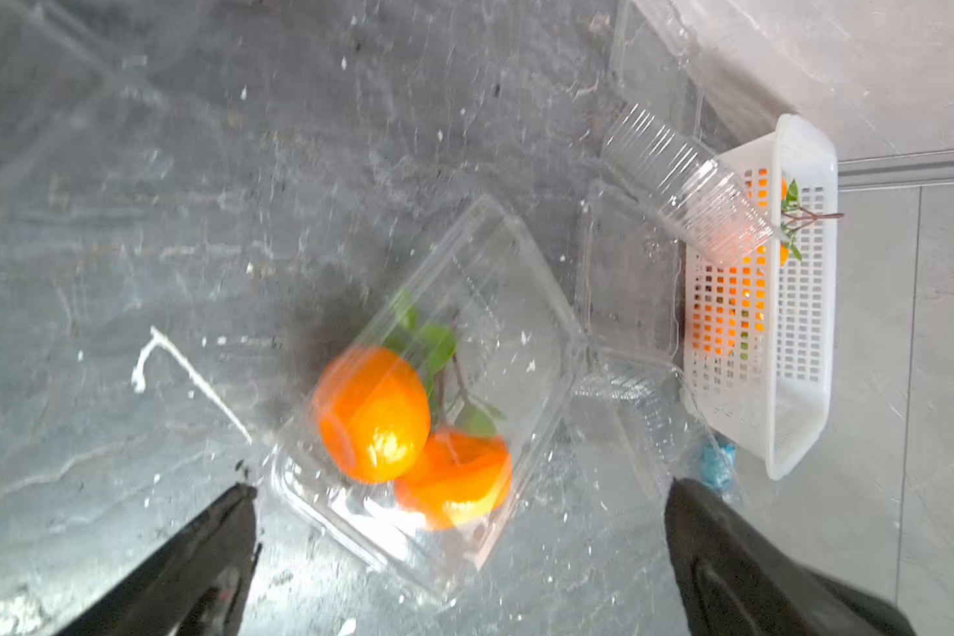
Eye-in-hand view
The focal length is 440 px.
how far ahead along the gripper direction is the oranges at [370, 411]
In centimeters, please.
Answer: 8.8 cm
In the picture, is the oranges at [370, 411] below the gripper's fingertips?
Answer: no
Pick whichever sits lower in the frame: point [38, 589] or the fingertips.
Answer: point [38, 589]
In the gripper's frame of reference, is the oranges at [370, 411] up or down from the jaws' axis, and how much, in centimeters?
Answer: down: 5.8 cm
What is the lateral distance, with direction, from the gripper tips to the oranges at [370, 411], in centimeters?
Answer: left: 4.4 cm
